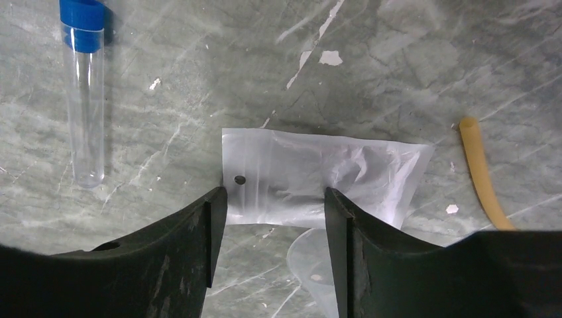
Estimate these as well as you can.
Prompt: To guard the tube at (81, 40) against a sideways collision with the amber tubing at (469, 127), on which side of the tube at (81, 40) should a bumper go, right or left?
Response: right

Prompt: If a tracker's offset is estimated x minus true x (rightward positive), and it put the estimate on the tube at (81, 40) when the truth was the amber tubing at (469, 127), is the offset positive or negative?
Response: negative

